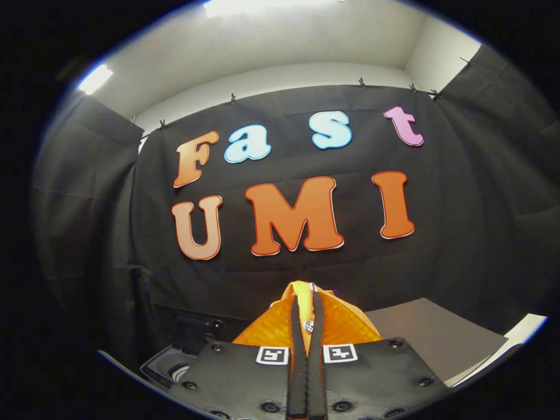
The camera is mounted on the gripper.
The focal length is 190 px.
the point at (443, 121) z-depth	68.8 cm.
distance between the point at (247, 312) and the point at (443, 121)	159.9 cm.
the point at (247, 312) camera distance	74.6 cm.
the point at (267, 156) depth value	86.5 cm.
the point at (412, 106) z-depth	76.6 cm.
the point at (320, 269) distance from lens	70.4 cm.
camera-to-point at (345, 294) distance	66.0 cm.
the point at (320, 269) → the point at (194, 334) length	55.0 cm.
